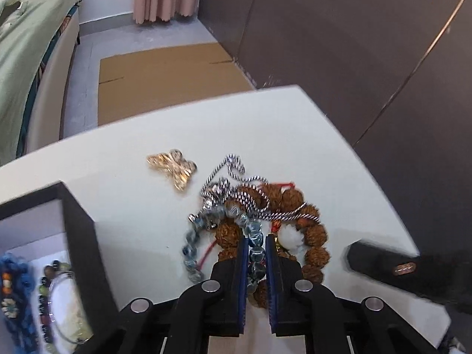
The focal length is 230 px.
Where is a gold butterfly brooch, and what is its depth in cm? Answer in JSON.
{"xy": [174, 168], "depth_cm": 18.0}
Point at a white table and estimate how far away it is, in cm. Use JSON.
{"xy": [135, 221], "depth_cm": 15.3}
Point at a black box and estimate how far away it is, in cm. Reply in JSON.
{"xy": [79, 221], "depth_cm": 10.7}
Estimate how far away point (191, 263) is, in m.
0.147
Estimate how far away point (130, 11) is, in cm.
104.2
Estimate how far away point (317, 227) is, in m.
0.173
